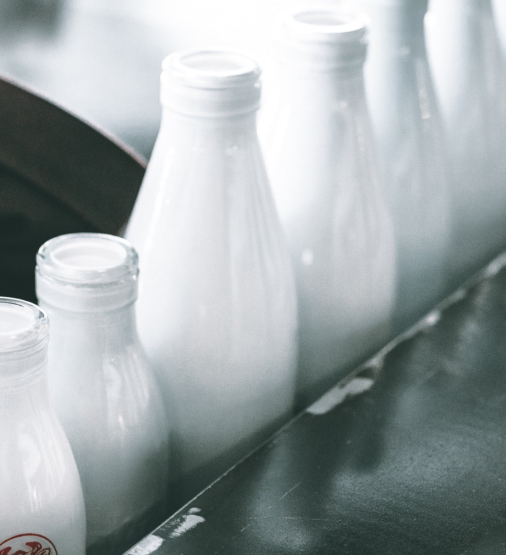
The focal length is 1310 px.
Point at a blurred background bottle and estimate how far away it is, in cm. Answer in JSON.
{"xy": [215, 267], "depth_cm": 64.5}
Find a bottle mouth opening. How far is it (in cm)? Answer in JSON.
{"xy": [87, 258], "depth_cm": 61.4}
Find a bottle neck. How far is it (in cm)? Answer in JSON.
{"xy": [93, 324], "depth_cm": 59.7}
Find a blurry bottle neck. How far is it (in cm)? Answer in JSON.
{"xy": [209, 121], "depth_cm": 63.2}
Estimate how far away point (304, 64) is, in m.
0.706
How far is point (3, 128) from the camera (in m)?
0.748
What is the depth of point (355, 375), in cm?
74.1
